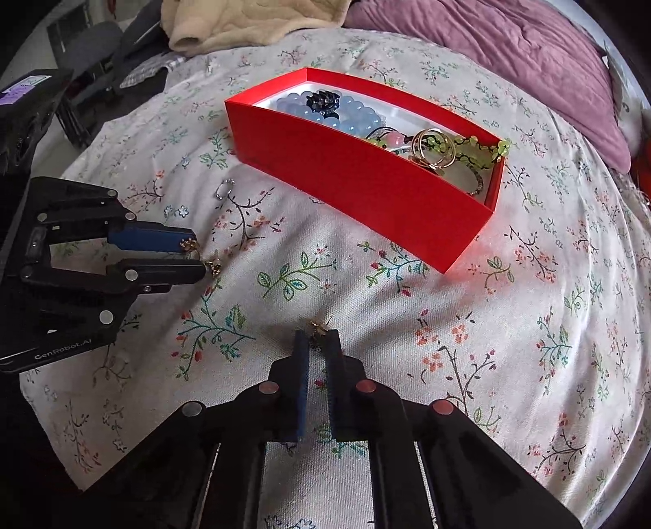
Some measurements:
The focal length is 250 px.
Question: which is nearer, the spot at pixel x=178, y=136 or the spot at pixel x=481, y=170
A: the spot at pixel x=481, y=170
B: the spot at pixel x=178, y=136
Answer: A: the spot at pixel x=481, y=170

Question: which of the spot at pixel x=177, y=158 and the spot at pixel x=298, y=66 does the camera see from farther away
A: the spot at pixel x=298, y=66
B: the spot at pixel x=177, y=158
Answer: A: the spot at pixel x=298, y=66

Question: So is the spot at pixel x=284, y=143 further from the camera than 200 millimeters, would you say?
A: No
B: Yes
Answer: A: No

